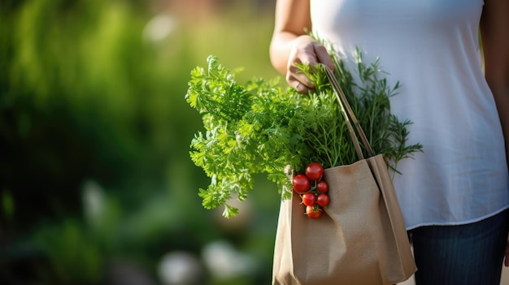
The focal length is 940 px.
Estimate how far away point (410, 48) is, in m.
1.677
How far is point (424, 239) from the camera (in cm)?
174.7
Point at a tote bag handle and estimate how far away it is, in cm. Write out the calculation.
Position in the image: (349, 116)
Endpoints: (324, 64), (368, 156)
Apparent span = √((368 − 324)² + (156 − 64)²) = 102 px
Physical span ≈ 17.5 cm
Distance = focal length × physical span ÷ apparent span = 940 × 17.5 ÷ 102 = 161.3 cm
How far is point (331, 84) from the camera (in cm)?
160.6
